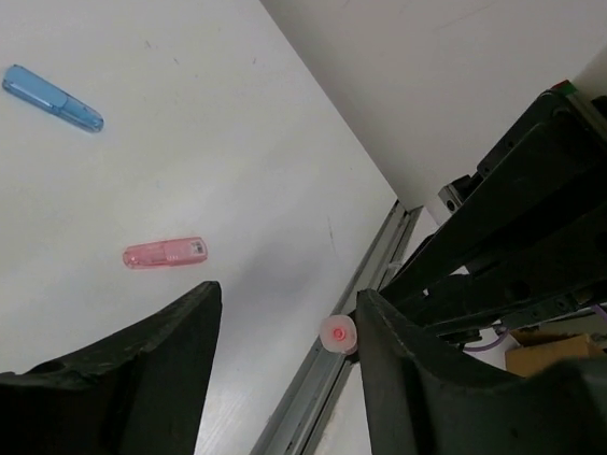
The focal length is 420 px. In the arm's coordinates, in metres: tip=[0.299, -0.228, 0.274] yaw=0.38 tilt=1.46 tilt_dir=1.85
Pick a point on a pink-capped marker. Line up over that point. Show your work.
Pink-capped marker: pixel (337, 329)
Where the gripper would land: (65, 400)
Error right in the image ≈ 0.039 m
Error up in the image ≈ 0.000 m
Image right, in the arm's axes = (cos(yaw), sin(yaw)) = (cos(0.38), sin(0.38)) = (0.929, 0.371)
Image up, in the arm's axes = (-sin(yaw), cos(yaw)) = (-0.371, 0.929)
Move = error right · image right + error up · image up = 0.039 · (0.929, 0.371) + 0.000 · (-0.371, 0.929) = (0.036, 0.014) m
New position = tip + move = (0.299, -0.228) + (0.036, 0.014) = (0.335, -0.214) m
Length of the move = √(0.036² + 0.014²) = 0.039 m
Lined up to begin with (within 0.02 m)? 0.039 ≥ 0.02, so no
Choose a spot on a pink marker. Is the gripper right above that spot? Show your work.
Pink marker: pixel (186, 251)
Where the gripper would land: (65, 400)
Error right in the image ≈ 0.069 m
Error up in the image ≈ 0.152 m
Image right, in the arm's axes = (cos(yaw), sin(yaw)) = (cos(0.38), sin(0.38)) = (0.929, 0.371)
Image up, in the arm's axes = (-sin(yaw), cos(yaw)) = (-0.371, 0.929)
Move = error right · image right + error up · image up = 0.069 · (0.929, 0.371) + 0.152 · (-0.371, 0.929) = (0.008, 0.167) m
New position = tip + move = (0.299, -0.228) + (0.008, 0.167) = (0.307, -0.061) m
Length of the move = √(0.008² + 0.167²) = 0.167 m
Lined up (within 0.02 m)? 0.167 ≥ 0.02, so no
